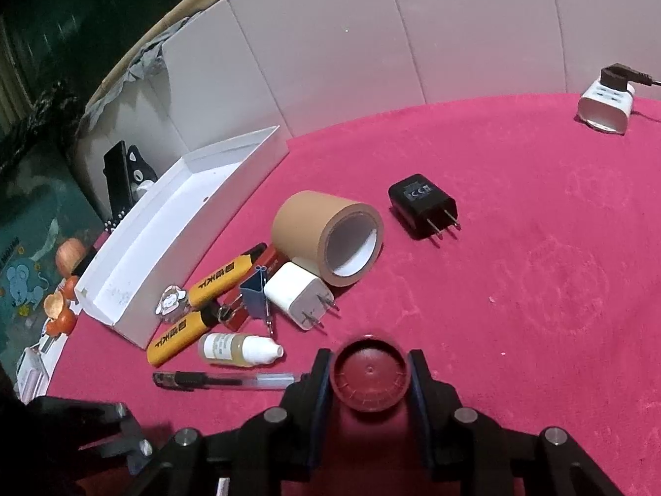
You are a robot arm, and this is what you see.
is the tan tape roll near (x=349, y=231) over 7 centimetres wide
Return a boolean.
False

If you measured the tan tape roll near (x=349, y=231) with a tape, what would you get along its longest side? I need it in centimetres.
I'd guess 6.5 centimetres.

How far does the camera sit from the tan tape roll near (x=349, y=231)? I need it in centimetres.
17.6 centimetres.

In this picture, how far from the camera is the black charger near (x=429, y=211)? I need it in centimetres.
17.6 centimetres, roughly.

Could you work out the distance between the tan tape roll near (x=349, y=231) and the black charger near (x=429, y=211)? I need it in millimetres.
Straight line: 49 millimetres.

